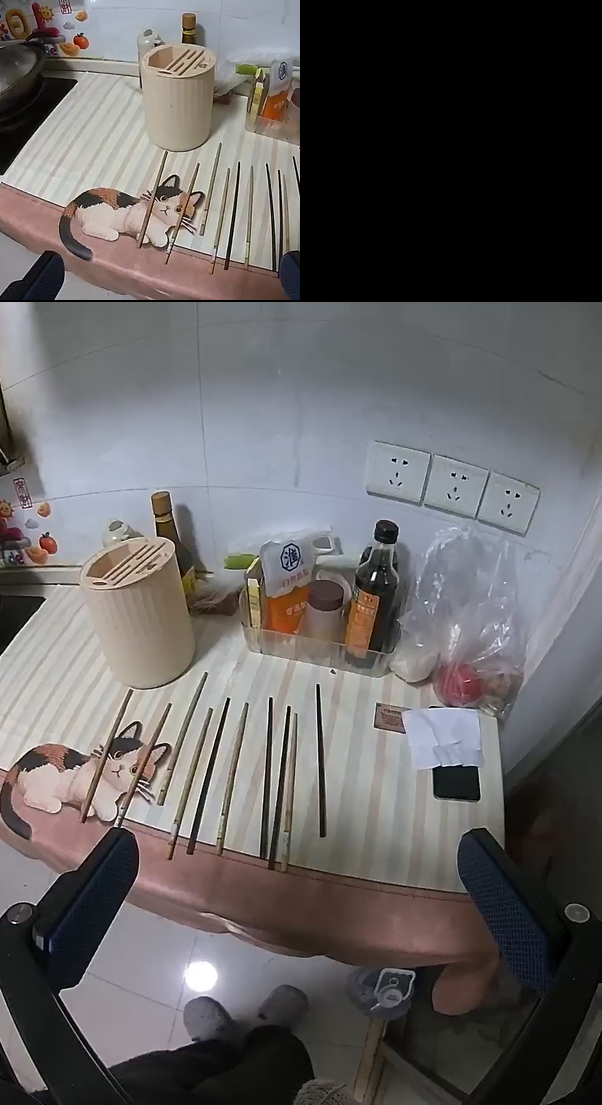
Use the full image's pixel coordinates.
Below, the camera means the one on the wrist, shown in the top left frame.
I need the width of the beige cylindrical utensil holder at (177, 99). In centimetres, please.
About 13.6cm across.

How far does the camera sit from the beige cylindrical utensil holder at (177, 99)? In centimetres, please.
About 45.8cm from the camera.

